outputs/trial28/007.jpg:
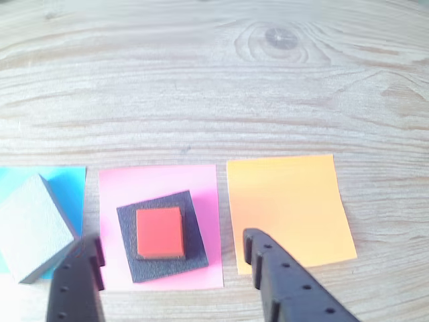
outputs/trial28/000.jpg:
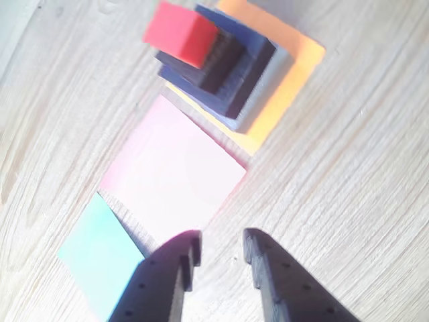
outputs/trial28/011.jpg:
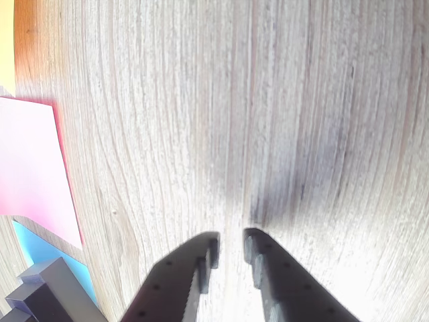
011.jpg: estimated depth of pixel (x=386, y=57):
0.07 m
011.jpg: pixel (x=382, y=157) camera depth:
0.08 m
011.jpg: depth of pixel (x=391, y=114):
0.07 m
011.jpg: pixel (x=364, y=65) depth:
0.07 m
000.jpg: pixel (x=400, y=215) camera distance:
0.18 m
